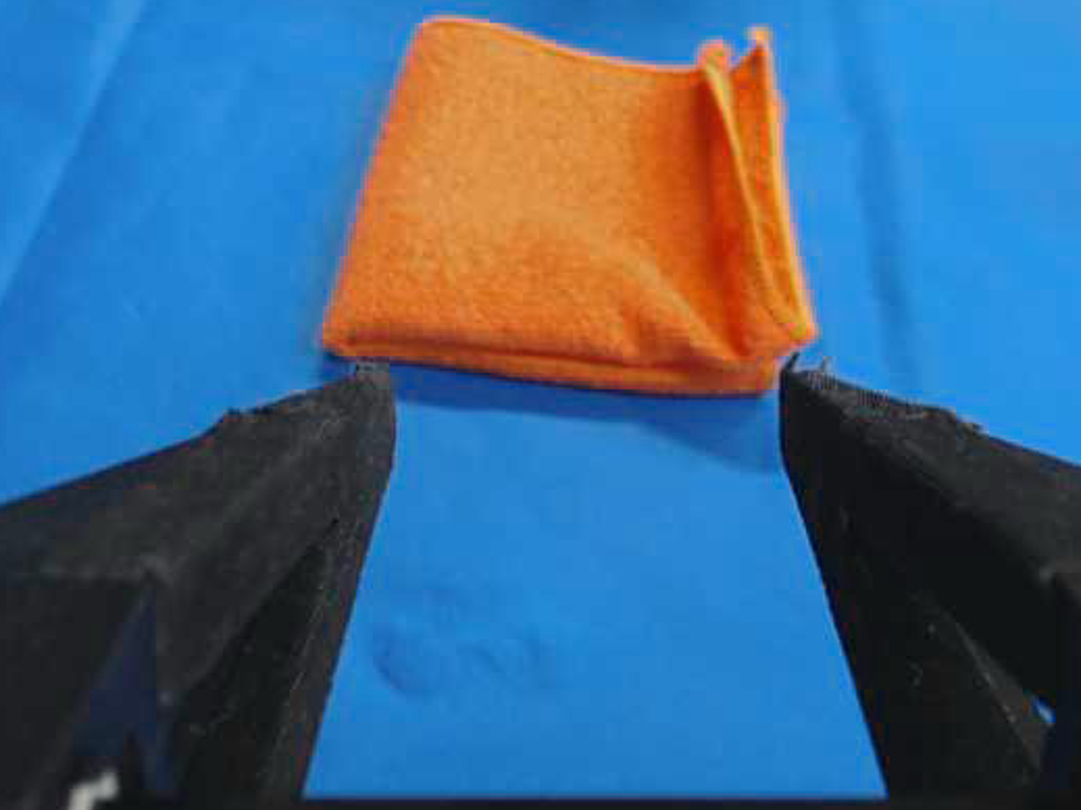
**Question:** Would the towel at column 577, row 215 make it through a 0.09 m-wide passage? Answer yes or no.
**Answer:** No.

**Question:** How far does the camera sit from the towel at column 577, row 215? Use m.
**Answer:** 0.432 m.

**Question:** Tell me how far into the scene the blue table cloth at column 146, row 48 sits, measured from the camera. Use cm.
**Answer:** Depth: 50.0 cm.

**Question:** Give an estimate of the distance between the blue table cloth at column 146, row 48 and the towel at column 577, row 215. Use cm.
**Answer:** Around 18.8 cm.

